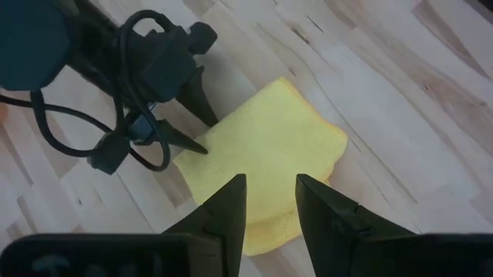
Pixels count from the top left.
Q1. Would the tool's pointing direction hit within 2.3 centimetres of the yellow towel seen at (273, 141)? (Y/N)
A1. N

Q2. Quick check: fingertips to the yellow towel, along the approach axis, how far?
A2. about 17.0 centimetres

